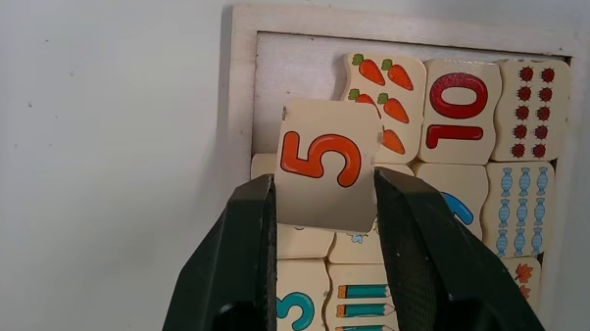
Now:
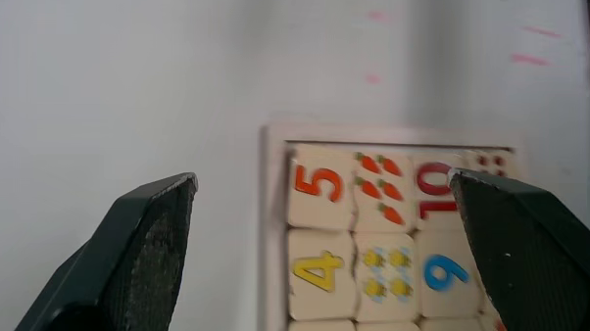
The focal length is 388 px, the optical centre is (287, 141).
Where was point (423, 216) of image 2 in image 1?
[431, 144]
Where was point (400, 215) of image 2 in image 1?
[401, 142]
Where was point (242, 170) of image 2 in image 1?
[197, 71]
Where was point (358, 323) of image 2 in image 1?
[330, 264]
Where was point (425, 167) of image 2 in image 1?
[445, 80]
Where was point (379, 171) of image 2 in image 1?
[383, 82]
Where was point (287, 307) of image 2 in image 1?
hidden
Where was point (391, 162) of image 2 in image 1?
[400, 69]
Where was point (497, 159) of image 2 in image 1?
[547, 72]
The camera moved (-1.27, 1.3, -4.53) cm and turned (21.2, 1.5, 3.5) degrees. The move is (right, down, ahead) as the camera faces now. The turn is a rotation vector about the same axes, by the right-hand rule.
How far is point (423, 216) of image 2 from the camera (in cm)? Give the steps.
In image 1: (431, 144)
Lens distortion: small
With the camera's turn undone = (431, 144) rotated by (-21.2, -1.5, -3.5) degrees = (434, 285)
Shift in y = 285 − 216 = 69 px
Pixels from centre = 285 − 141 = 144 px
Depth = (focal length × move down − pixels from centre × move ahead) ÷ shift = (388 × 1.3 − 144 × (-4.53)) ÷ 69 = (504.4 − (-652.32)) ÷ 69 = 1156.72 ÷ 69 = 16.8 cm
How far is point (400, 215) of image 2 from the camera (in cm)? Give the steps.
In image 1: (401, 142)
Lens distortion: small
With the camera's turn undone = (401, 142) rotated by (-21.2, -1.5, -3.5) degrees = (402, 285)
Shift in y = 285 − 215 = 70 px
Pixels from centre = 285 − 141 = 144 px
Depth = (focal length × move down − pixels from centre × move ahead) ÷ shift = (388 × 1.3 − 144 × (-4.53)) ÷ 70 = (504.4 − (-652.32)) ÷ 70 = 1156.72 ÷ 70 = 16.5 cm
